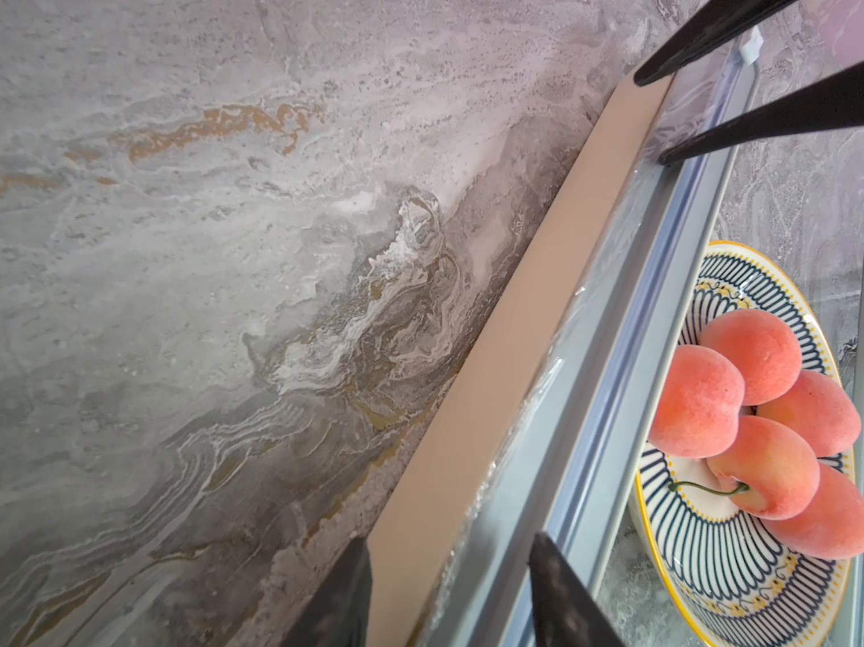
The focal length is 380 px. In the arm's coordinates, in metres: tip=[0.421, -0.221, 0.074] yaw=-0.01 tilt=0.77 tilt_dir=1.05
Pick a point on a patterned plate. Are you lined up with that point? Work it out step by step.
Patterned plate: pixel (754, 594)
Going straight down, the gripper lands at: (447, 549)
Error right in the image ≈ 0.211 m
Error up in the image ≈ -0.064 m
Image right, in the arm's axes = (cos(yaw), sin(yaw)) = (cos(-0.01), sin(-0.01)) = (1.000, -0.010)
Image up, in the arm's axes = (-sin(yaw), cos(yaw)) = (0.010, 1.000)
Move = error right × image right + error up × image up = 0.211 × (1.000, -0.010) + (-0.064) × (0.010, 1.000) = (0.210, -0.066) m
Goal = tip + move = (0.421, -0.221) + (0.210, -0.066) = (0.631, -0.287) m
Distance to move = √(0.210² + (-0.066)²) = 0.220 m
Lined up (within 0.02 m)? 0.220 ≥ 0.02, so no
